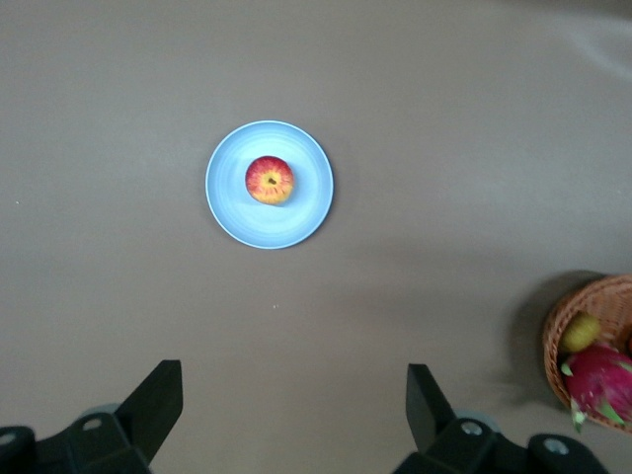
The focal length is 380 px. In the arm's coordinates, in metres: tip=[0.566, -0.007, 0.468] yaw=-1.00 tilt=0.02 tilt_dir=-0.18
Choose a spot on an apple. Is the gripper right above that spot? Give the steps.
Apple: pixel (269, 173)
Where the gripper would land: (309, 258)
Offset right in the picture ≈ -0.054 m
Offset up in the picture ≈ 0.133 m
Picture right, in the arm's axes = (cos(yaw), sin(yaw)) = (cos(-1.00), sin(-1.00)) = (0.540, -0.841)
Picture up, in the arm's axes = (-sin(yaw), cos(yaw)) = (0.841, 0.540)
Move = offset right × picture right + offset up × picture up = -0.054 × (0.540, -0.841) + 0.133 × (0.841, 0.540) = (0.083, 0.117) m
Target = tip + move = (0.566, -0.007) + (0.083, 0.117) = (0.649, 0.110) m
Distance to move = √(0.083² + 0.117²) = 0.143 m
Lined up (within 0.02 m)? 0.143 ≥ 0.02, so no
